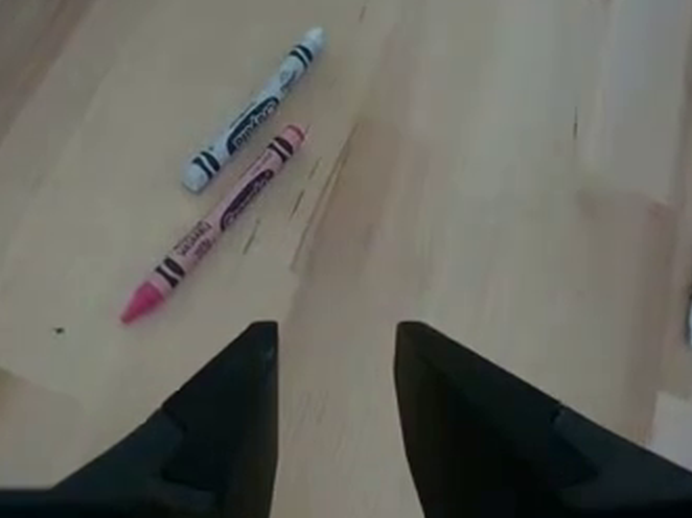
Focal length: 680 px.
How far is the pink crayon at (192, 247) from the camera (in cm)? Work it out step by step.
Real span ≈ 9.4 cm
Edges: (124, 322), (301, 130)
Span in the image = sqrt((301 - 124)^2 + (322 - 130)^2) = 261 px
Depth = focal length * real span / span in the image = 680 * 9.4 / 261 = 24.5 cm
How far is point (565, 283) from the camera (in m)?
0.256
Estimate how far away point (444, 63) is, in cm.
28.0
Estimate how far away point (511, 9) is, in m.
0.299
